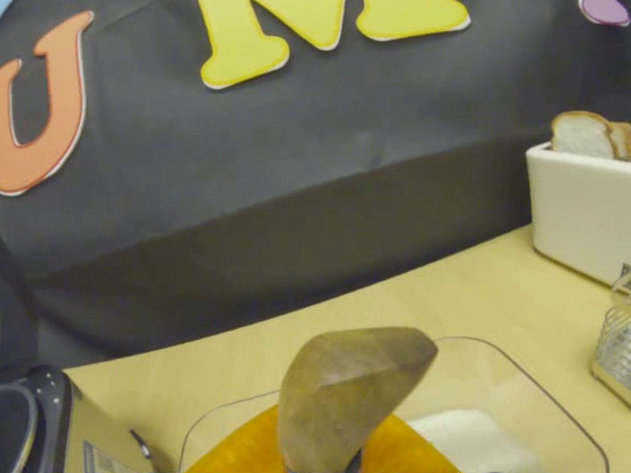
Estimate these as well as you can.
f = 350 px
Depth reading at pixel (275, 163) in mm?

435 millimeters

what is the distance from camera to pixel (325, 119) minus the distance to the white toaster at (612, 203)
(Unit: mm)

146 millimeters

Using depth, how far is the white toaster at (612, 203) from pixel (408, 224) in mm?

275 millimeters

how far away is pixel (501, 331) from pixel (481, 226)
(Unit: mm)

219 millimeters

